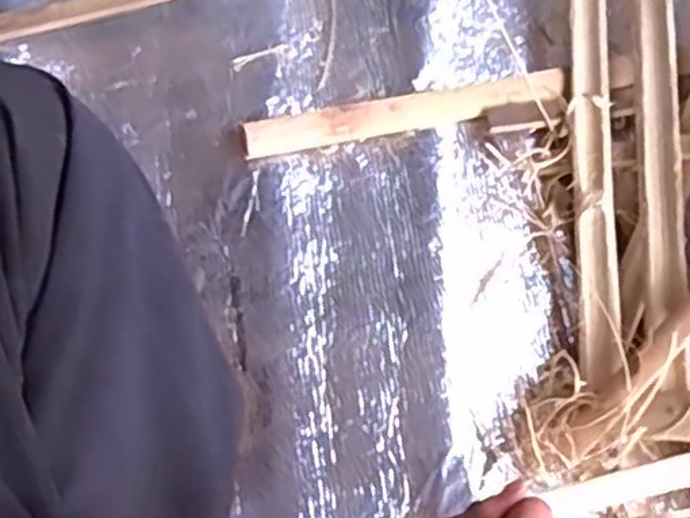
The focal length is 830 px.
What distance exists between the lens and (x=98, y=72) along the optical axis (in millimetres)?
687

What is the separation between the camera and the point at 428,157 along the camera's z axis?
0.637m

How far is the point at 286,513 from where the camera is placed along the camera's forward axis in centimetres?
56.0

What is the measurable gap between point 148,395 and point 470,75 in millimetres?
363

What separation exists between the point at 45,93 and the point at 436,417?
31.7 cm

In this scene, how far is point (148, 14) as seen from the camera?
2.289ft

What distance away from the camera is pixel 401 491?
0.553m

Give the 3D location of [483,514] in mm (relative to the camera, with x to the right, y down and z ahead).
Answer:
(70, 130, 414)

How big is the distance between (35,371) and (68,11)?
0.343 meters

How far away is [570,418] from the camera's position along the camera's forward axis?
1.792 feet

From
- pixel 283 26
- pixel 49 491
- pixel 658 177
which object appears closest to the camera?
pixel 49 491

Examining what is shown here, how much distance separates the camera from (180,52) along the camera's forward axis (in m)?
0.684

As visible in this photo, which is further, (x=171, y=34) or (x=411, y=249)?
(x=171, y=34)

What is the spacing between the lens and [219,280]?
617mm

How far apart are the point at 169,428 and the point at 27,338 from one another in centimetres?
9.4

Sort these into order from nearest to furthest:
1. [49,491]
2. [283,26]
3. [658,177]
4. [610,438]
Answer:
[49,491], [610,438], [658,177], [283,26]

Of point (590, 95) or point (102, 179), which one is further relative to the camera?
point (590, 95)

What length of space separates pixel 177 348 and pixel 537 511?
8.76 inches

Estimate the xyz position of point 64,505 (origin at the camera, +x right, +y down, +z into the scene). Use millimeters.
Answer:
(-142, 125, 426)

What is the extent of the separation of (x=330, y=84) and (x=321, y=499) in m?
0.320

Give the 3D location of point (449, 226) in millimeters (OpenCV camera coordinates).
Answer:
(79, -24, 624)

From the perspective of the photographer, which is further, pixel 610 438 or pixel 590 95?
pixel 590 95

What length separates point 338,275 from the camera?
61.2cm
